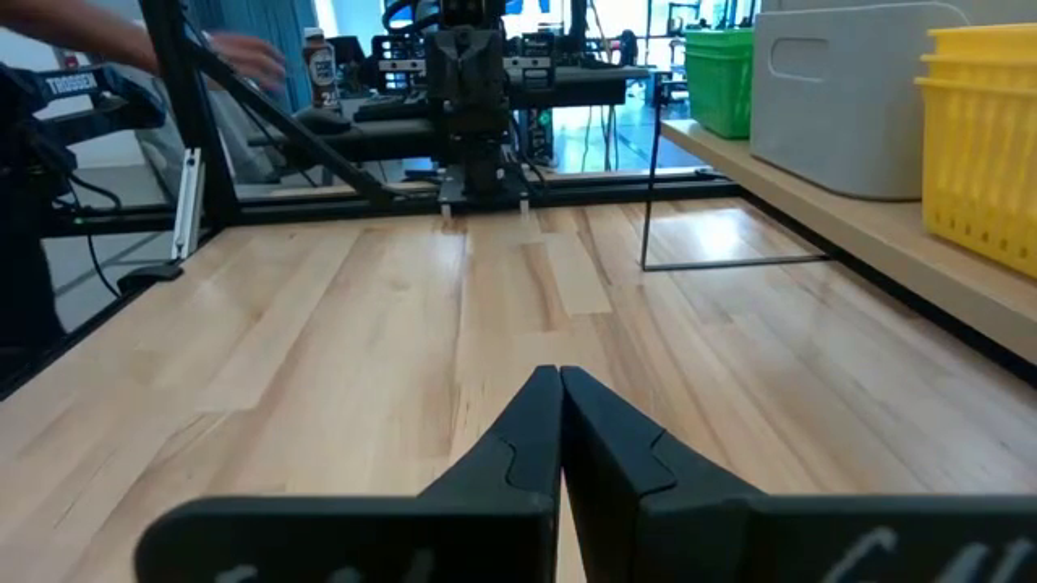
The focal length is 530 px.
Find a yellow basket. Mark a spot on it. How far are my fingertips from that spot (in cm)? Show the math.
Where the fingertips would meet: pixel (564, 386), depth ~ 10.9 cm
Yellow basket: pixel (981, 119), depth ~ 17.3 cm
Ahead = object depth - fingertip depth = 17.3 - 10.9 = 6.4 cm
Right of the fingertips ~ 14.6 cm
Down from the fingertips ~ -7.8 cm
Distance = sqrt(ahead**2 + right**2 + down**2) = sqrt(6.4**2 + 14.6**2 + (-7.8)**2) = 17.7 cm
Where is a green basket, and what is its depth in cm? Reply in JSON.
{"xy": [718, 57], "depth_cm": 37.5}
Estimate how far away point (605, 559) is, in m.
0.073
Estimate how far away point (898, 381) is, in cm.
36.2
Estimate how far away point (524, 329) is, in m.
0.450
